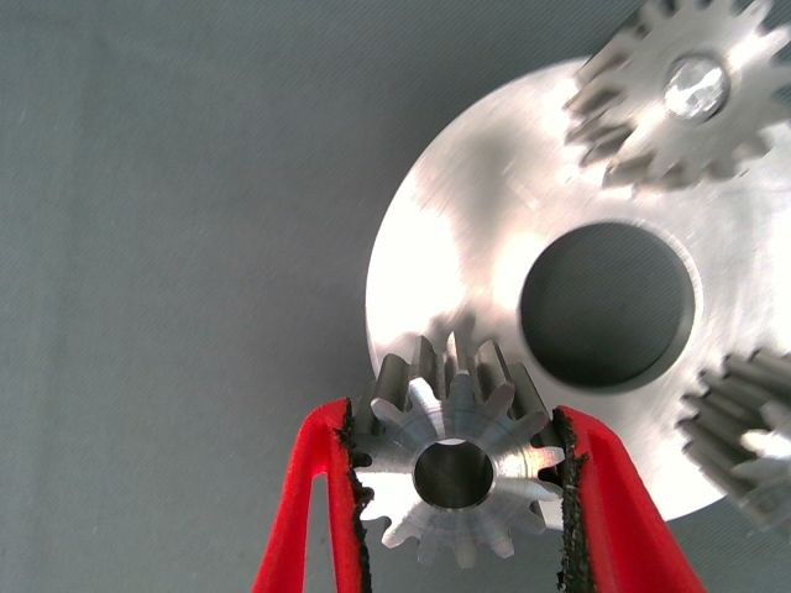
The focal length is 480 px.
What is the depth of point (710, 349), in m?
0.133
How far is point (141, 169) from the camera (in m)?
0.139
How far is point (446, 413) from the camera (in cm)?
8.5
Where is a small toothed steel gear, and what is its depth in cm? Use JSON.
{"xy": [451, 426], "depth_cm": 8.5}
